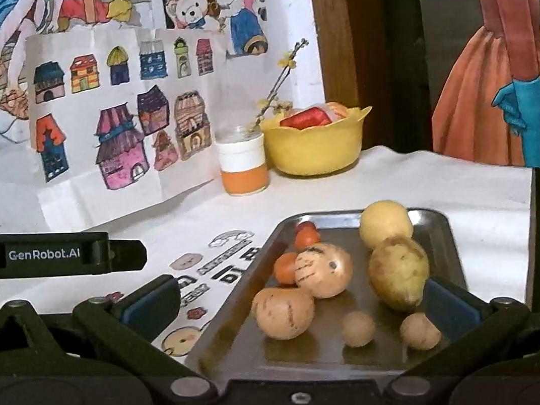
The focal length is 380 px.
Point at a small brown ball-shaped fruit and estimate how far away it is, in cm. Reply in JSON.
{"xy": [357, 325], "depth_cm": 25.5}
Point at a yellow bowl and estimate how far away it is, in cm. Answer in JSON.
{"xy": [315, 150], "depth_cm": 62.7}
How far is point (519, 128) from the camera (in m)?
0.80
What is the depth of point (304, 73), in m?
0.81
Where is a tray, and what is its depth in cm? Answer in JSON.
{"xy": [231, 348], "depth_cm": 27.6}
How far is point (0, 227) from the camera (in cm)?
34.3
